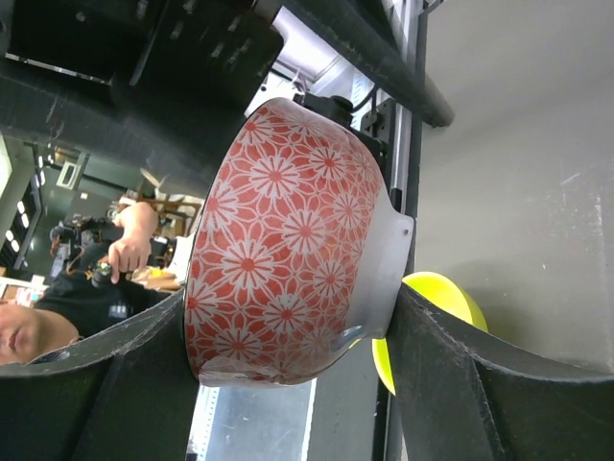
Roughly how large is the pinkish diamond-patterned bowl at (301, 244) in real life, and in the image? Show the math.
True size ≈ 9.0 cm
Edge pixels: (267, 385), (332, 122)
Size in the image = √((332 − 267)² + (385 − 122)²) = 271 px
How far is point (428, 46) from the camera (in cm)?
53.4
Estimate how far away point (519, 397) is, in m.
0.053
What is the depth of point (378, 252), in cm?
11.8
